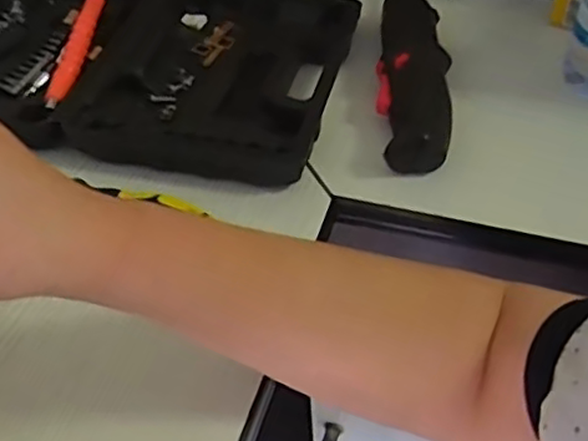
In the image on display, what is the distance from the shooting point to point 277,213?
46.5cm

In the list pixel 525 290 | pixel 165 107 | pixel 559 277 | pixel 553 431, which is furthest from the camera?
pixel 165 107

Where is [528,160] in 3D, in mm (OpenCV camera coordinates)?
(171, -43, 493)

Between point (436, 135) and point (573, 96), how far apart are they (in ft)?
0.462

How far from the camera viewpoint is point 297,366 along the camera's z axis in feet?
1.078

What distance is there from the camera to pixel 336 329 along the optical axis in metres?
0.319

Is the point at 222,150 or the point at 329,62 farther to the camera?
the point at 329,62

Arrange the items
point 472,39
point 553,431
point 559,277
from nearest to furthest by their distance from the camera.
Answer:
point 553,431 < point 559,277 < point 472,39

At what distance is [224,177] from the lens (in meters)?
0.472

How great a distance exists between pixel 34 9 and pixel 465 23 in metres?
0.369

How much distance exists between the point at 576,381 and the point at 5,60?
0.464 meters

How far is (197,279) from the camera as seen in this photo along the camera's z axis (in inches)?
11.50

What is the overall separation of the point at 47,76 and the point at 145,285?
30.1 centimetres

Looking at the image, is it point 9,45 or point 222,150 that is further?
point 9,45

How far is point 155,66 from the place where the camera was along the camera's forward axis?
1.757 feet

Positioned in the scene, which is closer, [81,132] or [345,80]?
[81,132]

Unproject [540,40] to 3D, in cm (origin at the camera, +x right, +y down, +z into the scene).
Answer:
(21.1, -15.4, 57.4)

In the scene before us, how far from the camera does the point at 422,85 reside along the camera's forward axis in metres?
0.475

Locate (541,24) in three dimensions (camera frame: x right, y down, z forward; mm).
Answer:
(215, -171, 581)

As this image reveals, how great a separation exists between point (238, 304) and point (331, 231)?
7.54 inches

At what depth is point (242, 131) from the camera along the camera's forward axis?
0.476 m

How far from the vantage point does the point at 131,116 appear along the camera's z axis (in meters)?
0.492
